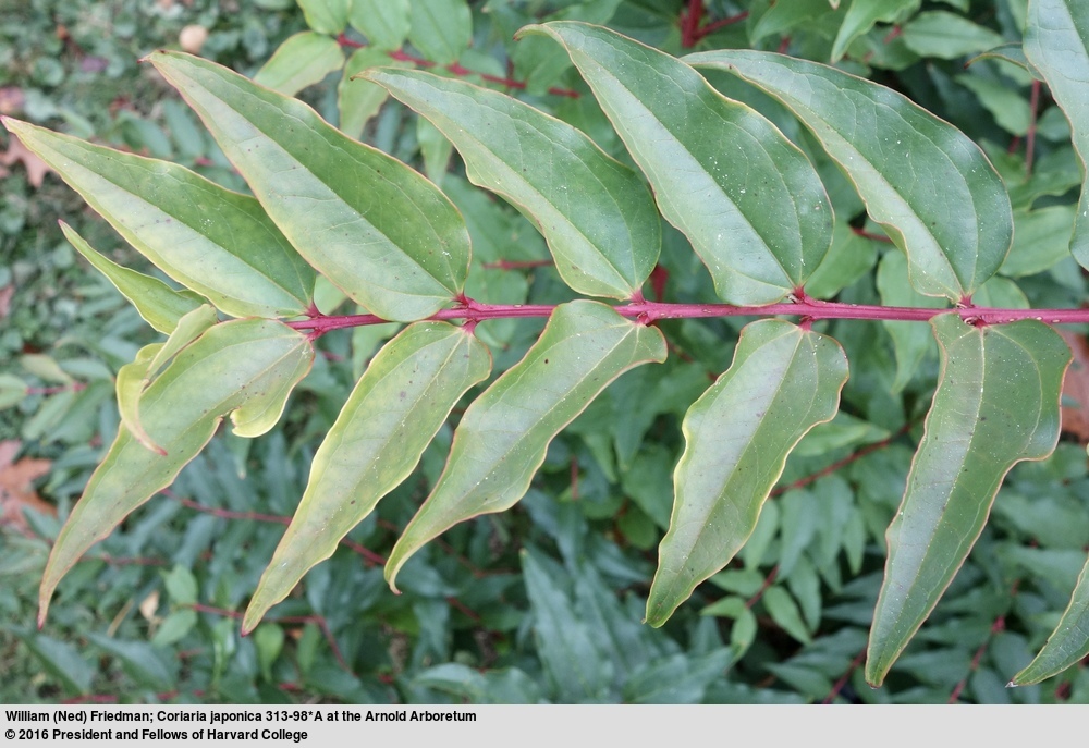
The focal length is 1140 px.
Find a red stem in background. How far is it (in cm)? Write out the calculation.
Pixel: (456, 68)
Endpoints: (337, 41), (578, 96)
Apparent size = sqrt((578 - 337)^2 + (96 - 41)^2) = 247 px
Real size ≈ 6.6 cm
Distance from the camera = focal length * real size / apparent size = 1140 * 6.6 / 247 = 30.5 cm
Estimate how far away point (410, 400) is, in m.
0.216
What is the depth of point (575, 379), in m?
0.214
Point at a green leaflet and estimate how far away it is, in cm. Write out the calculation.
Pixel: (964, 464)
Endpoints: (869, 679), (1026, 320)
Apparent size = sqrt((1026 - 869)^2 + (679 - 320)^2) = 392 px
Real size ≈ 7.1 cm
Distance from the camera = focal length * real size / apparent size = 1140 * 7.1 / 392 = 20.6 cm
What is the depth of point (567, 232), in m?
0.221
